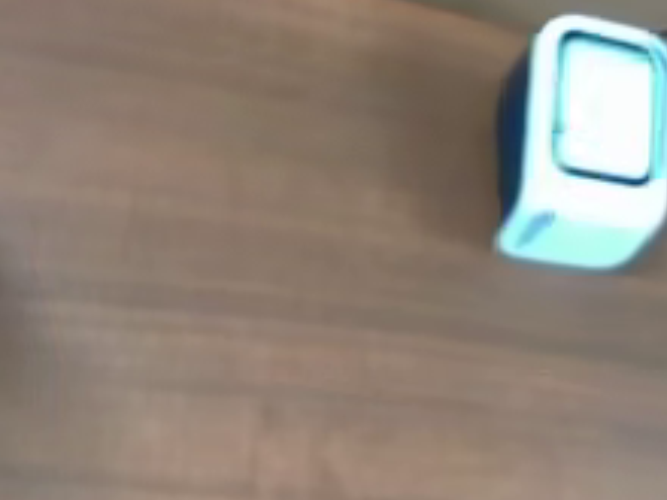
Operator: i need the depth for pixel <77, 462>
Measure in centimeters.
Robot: Looks like 46.3 centimeters.
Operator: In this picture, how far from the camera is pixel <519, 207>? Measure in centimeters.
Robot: About 54.2 centimeters.
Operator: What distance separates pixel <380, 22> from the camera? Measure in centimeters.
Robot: It's 63.2 centimeters away.
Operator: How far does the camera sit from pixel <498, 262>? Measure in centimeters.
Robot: Somewhere near 57.9 centimeters.
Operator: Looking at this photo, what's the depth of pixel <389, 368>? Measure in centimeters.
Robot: The depth is 52.9 centimeters.
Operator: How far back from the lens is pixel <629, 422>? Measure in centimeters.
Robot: 55.6 centimeters, roughly.
